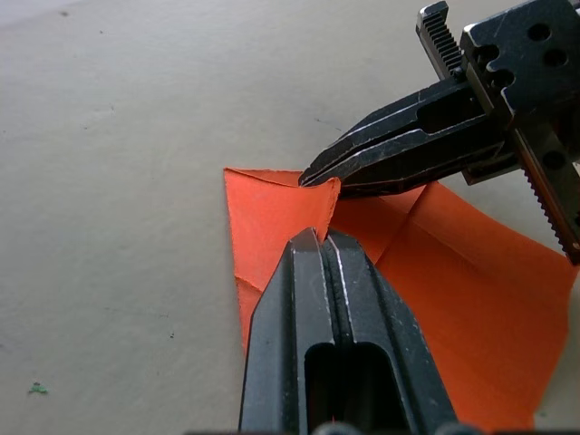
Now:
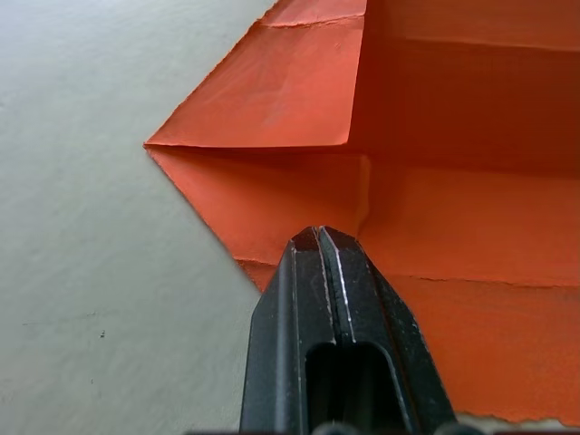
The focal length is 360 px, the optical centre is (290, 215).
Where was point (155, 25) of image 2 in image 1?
[251, 82]
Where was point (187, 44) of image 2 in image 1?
[275, 107]
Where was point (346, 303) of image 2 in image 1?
on the gripper
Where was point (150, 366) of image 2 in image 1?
[208, 373]
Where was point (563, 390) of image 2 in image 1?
out of view
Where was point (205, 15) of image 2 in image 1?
[293, 87]
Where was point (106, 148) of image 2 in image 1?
[196, 175]
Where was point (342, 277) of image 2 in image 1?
on the gripper
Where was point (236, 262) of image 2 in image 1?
hidden
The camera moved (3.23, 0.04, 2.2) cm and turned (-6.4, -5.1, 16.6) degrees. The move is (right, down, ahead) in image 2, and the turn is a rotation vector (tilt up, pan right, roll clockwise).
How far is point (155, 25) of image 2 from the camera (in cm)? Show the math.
In image 1: (251, 82)
Lens distortion: small
Without the rotation = (251, 82) rotated by (6.4, 5.1, -16.6) degrees = (238, 49)
Shift in x = 238 - 155 = 83 px
Pixels from centre = 238 - 290 = -52 px
Depth = (focal length * move right - pixels from centre * move ahead) / shift = (360 * 3.23 - (-52) * 2.2) / 83 = (1162.8 - (-114.4)) / 83 = 1277.2 / 83 = 15.4 cm
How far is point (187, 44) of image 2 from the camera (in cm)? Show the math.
In image 1: (275, 107)
Lens distortion: small
Without the rotation = (275, 107) rotated by (6.4, 5.1, -16.6) degrees = (269, 67)
Shift in x = 269 - 187 = 82 px
Pixels from centre = 269 - 290 = -21 px
Depth = (focal length * move right - pixels from centre * move ahead) / shift = (360 * 3.23 - (-21) * 2.2) / 82 = (1162.8 - (-46.2)) / 82 = 1209 / 82 = 14.7 cm
